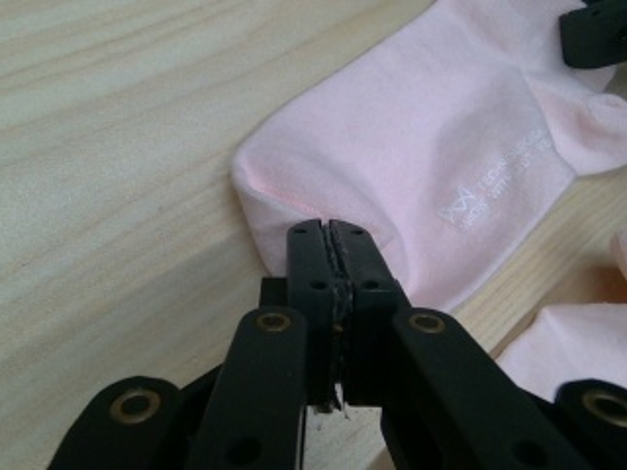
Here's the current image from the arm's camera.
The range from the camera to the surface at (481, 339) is 13 cm.
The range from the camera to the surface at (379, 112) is 13 cm.
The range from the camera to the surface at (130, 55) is 11 cm.
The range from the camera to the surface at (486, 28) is 17 cm.
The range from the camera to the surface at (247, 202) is 10 cm.
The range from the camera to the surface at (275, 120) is 12 cm.
